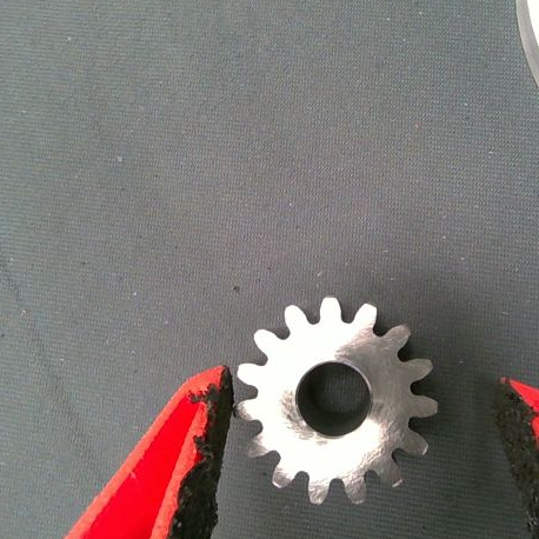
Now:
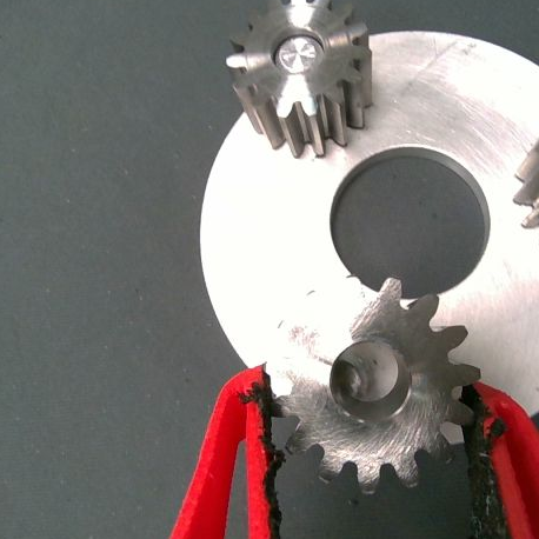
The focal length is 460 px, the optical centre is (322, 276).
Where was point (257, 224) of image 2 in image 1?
out of view
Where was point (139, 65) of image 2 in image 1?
out of view
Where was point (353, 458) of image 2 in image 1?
on the gripper
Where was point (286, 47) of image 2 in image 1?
out of view
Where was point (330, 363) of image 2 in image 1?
moved
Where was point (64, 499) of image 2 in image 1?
[288, 223]
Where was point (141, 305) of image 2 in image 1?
[419, 21]
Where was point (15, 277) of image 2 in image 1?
out of view
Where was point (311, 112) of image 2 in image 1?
out of view
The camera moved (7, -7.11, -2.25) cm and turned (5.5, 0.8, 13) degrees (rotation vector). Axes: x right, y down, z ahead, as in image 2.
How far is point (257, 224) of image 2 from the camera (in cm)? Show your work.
Same point in image 1: out of view, so can't triangulate
Depth by eye: about 14.5 cm
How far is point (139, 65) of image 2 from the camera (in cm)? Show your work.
Same point in image 1: out of view, so can't triangulate
Depth by eye: about 16.9 cm
